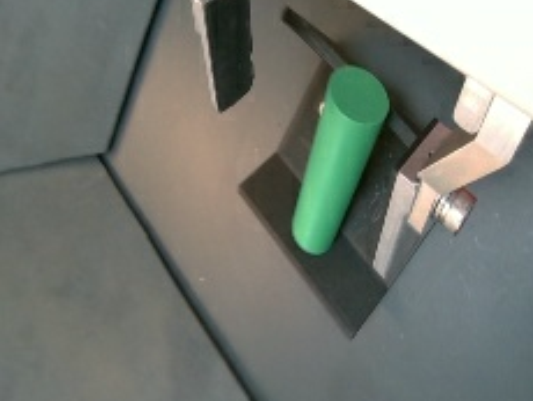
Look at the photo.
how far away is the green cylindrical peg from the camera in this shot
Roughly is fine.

The camera is separated from the green cylindrical peg by 18 centimetres.

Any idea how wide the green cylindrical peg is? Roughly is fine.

The real-world width of the green cylindrical peg is close to 3 centimetres.

